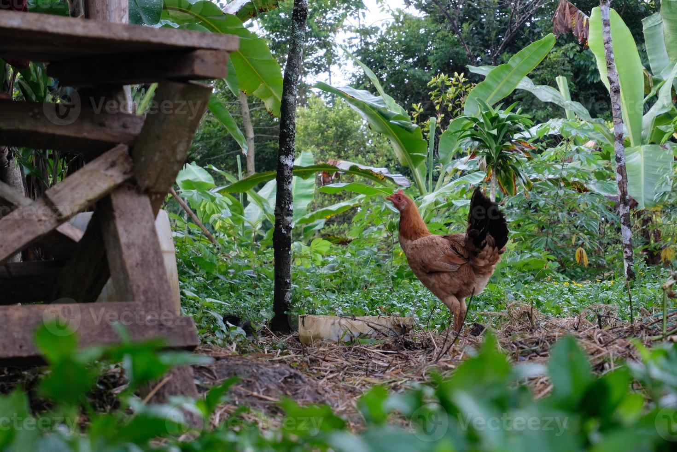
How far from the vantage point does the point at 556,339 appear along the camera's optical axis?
9.02 ft

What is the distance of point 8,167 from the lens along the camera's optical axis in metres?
3.92

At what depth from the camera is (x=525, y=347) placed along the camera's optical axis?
2646 millimetres

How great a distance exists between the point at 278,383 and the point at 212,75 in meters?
1.22

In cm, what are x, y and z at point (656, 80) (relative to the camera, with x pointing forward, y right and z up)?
(1081, 594, 270)

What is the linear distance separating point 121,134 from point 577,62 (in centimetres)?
1653

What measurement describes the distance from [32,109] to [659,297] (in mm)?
4330

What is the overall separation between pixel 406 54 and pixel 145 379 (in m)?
19.5

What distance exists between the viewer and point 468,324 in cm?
464

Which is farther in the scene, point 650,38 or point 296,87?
point 650,38

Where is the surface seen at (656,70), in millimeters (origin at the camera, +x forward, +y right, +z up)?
(10938, 5995, 2930)

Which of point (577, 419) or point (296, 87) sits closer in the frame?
point (577, 419)

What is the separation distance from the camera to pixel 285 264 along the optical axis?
403cm

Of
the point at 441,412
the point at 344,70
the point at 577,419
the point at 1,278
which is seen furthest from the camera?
the point at 344,70

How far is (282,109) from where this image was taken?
4004mm

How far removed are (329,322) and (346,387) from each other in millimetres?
1146

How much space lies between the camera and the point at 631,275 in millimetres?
6660

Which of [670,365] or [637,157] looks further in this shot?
[637,157]

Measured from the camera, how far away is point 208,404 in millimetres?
1329

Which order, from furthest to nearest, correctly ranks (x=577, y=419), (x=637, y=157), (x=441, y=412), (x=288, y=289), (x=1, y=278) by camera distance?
(x=637, y=157) > (x=288, y=289) > (x=1, y=278) > (x=441, y=412) > (x=577, y=419)

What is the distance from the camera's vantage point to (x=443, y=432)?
100 centimetres

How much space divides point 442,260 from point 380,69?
1569cm

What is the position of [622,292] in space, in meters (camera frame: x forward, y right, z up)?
(5.12, 2.51, -0.58)
